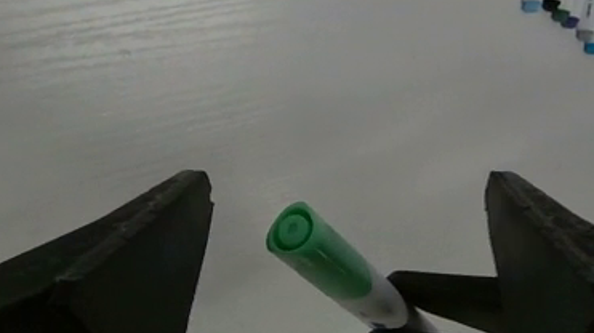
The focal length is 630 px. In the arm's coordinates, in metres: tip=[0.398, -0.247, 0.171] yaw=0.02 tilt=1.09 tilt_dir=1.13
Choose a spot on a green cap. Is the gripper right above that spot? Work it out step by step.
Green cap: pixel (305, 240)
Going straight down, the gripper lands at: (124, 160)
Gap right in the picture ≈ -0.015 m (measured parallel to the ground, though from here the point appears right of the landing spot)
Gap up in the picture ≈ -0.012 m
Picture right, in the arm's axes = (cos(yaw), sin(yaw)) = (cos(0.02), sin(0.02)) = (1.000, 0.020)
Picture up, in the arm's axes = (-sin(yaw), cos(yaw)) = (-0.020, 1.000)
Move = gap right × picture right + gap up × picture up = -0.015 × (1.000, 0.020) + (-0.012) × (-0.020, 1.000) = (-0.015, -0.012) m
New position = tip + move = (0.398, -0.247) + (-0.015, -0.012) = (0.383, -0.259) m
Distance to move = √((-0.015)² + (-0.012)²) = 0.019 m
Lined up (within 0.02 m)? 0.019 < 0.02, so yes
